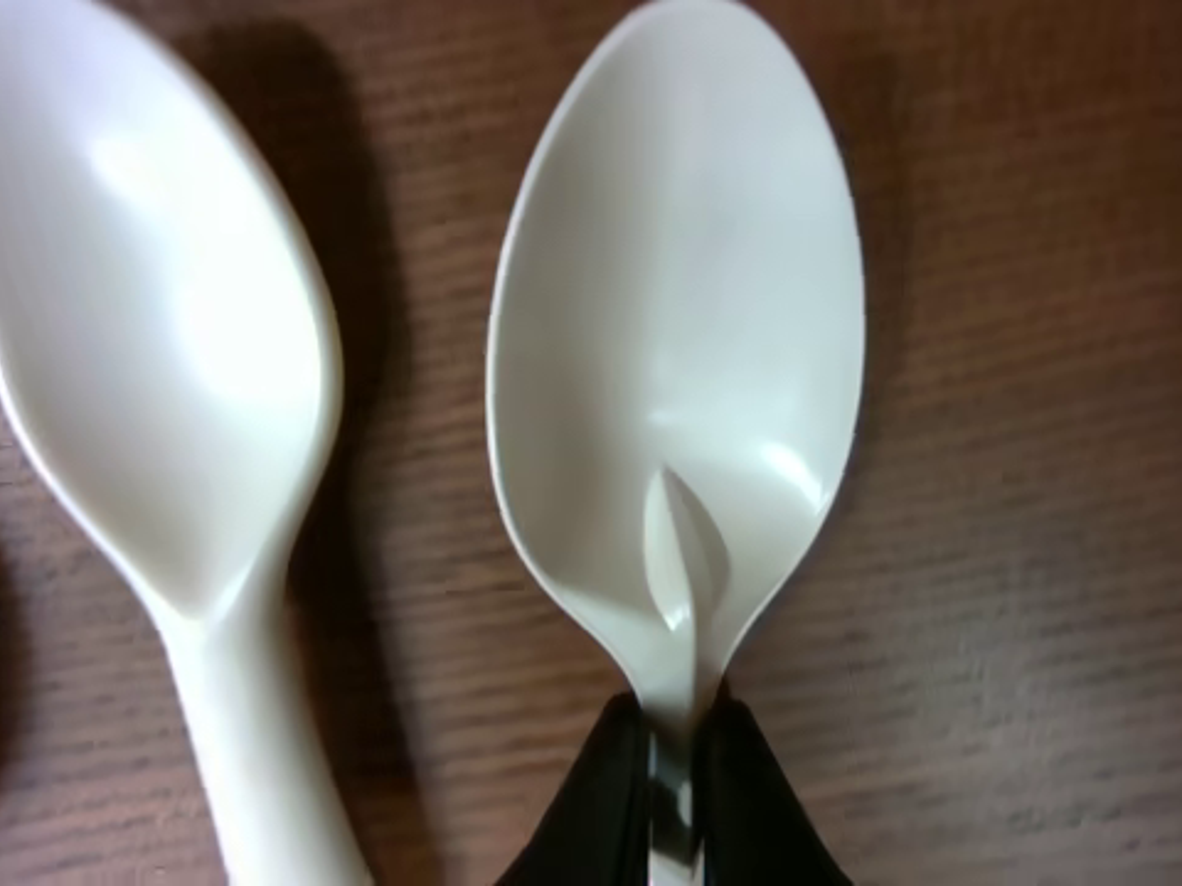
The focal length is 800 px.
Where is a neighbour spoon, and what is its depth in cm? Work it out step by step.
Position in the image: (129, 294)
Opposite edges: (45, 481), (341, 388)
Size in the image = sqrt((341 - 45)**2 + (481 - 388)**2) = 310 px
Physical size ~ 3.1 cm
Depth = focal length * physical size / size in the image = 800 * 3.1 / 310 = 8.0 cm
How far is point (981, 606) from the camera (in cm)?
9.6
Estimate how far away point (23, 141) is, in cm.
7.4
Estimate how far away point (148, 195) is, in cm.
7.6
